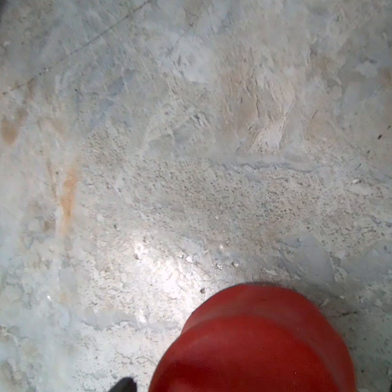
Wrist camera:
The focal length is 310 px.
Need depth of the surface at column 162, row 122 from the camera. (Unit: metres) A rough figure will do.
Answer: Its depth is about 0.14m.
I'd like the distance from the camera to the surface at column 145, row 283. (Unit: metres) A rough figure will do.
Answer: I'd estimate 0.14m.
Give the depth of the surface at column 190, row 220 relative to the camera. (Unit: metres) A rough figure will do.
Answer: Depth: 0.13m.
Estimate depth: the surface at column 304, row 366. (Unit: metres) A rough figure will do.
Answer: 0.08m or so.
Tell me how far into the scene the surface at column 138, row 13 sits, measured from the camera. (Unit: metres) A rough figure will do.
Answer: Close to 0.15m.
